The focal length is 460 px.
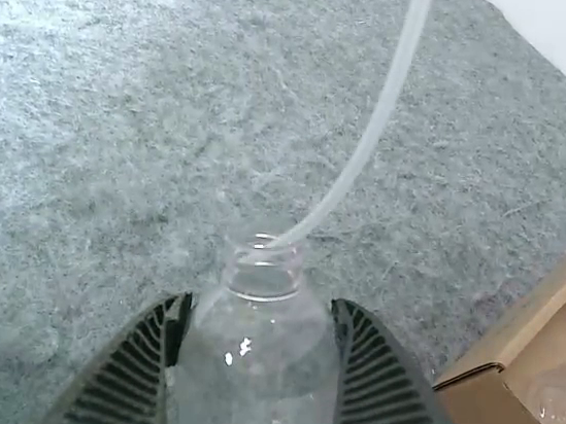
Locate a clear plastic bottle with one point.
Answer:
(256, 374)

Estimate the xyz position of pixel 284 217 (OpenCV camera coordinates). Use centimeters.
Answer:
(0.1, 0.3, 24.4)

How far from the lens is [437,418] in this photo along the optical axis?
8.1cm

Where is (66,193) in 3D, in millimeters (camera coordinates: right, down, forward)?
(-103, -9, 222)

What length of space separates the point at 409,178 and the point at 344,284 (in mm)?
90

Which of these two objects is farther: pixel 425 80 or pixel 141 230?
pixel 425 80

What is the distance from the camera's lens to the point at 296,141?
27.7cm

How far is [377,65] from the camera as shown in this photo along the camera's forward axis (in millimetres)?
339

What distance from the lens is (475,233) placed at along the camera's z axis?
272 mm

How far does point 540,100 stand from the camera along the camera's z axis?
1.206ft

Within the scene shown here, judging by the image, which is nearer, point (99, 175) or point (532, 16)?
point (99, 175)

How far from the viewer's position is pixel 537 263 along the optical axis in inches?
10.67

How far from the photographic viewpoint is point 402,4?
39.4cm

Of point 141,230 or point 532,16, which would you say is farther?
point 532,16

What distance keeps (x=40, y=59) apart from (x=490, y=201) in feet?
0.912

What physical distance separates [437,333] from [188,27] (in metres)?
0.243

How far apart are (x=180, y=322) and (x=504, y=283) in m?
0.204

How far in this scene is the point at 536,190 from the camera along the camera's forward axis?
0.307 metres
